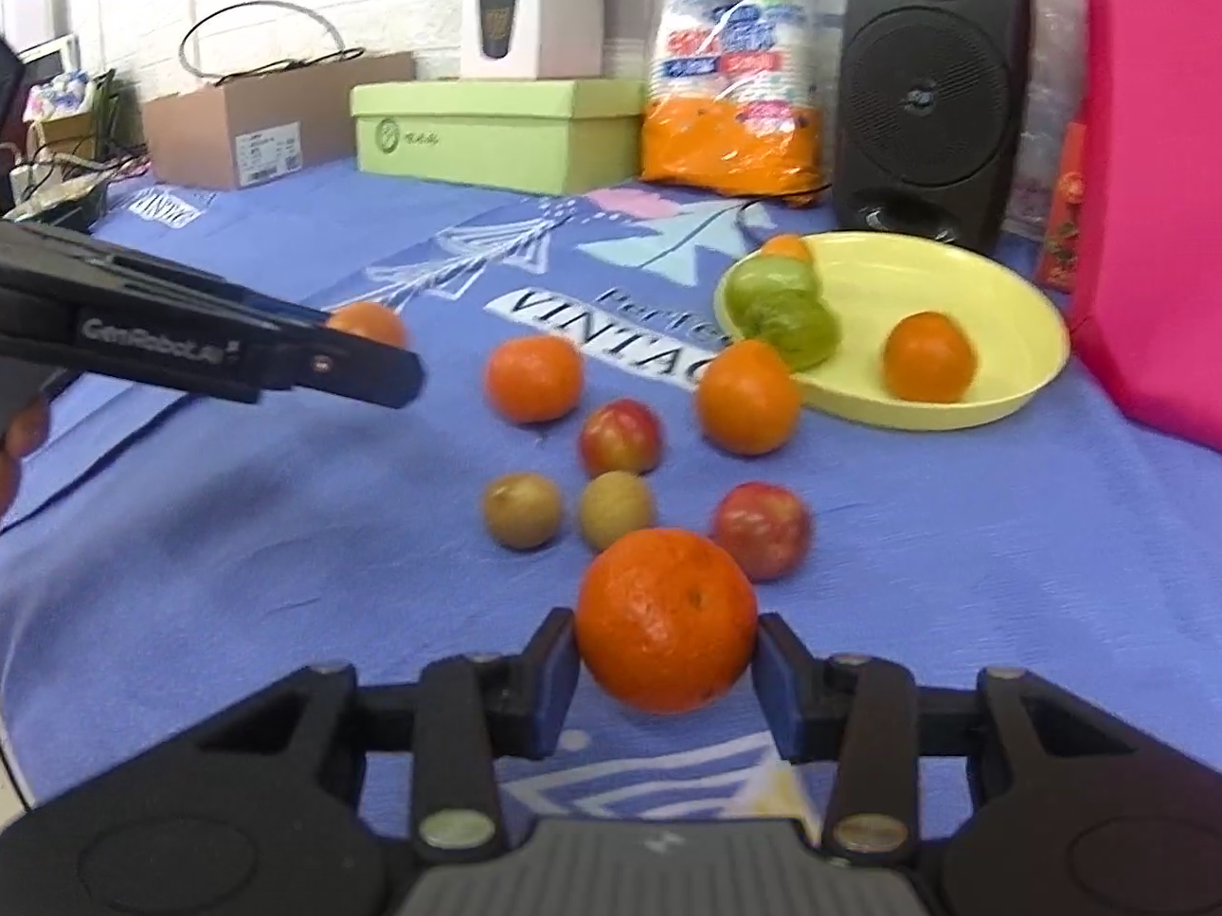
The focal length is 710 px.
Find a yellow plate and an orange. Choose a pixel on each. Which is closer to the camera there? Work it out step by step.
Yellow plate: pixel (878, 281), depth ≈ 39.9 cm
Orange: pixel (667, 610), depth ≈ 12.4 cm
Comparison: 12.4 < 39.9
Answer: orange
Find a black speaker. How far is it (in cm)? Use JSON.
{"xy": [936, 20], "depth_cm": 35.4}
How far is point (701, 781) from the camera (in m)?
0.16
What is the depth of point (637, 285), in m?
0.40
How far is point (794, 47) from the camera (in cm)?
46.6
